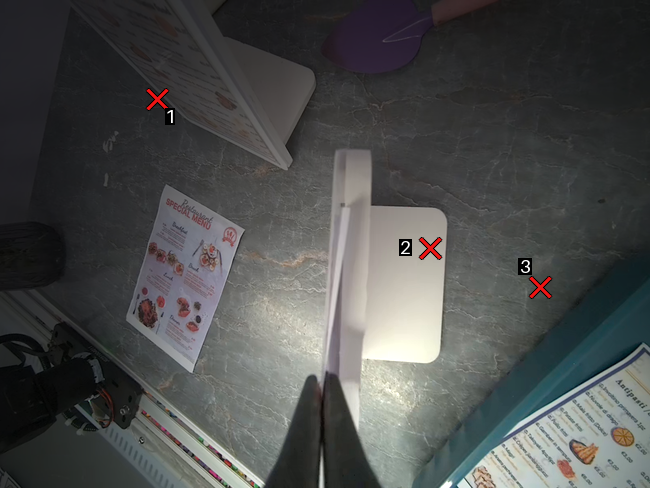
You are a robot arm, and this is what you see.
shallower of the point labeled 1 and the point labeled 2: the point labeled 2
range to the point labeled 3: 261 millimetres
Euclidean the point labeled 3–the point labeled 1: 499 millimetres
